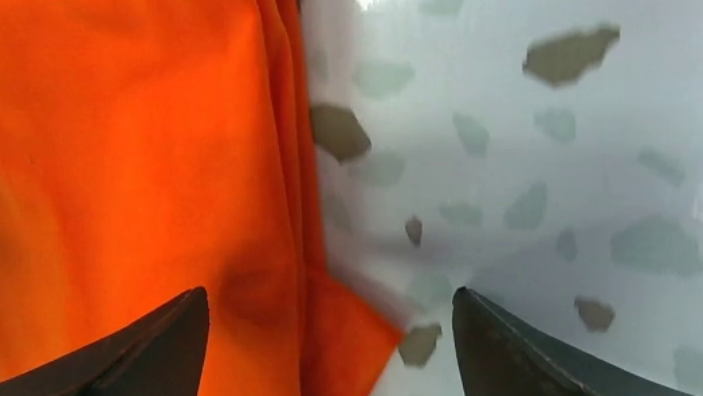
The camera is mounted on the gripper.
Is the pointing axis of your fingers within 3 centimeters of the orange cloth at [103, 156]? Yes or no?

No.

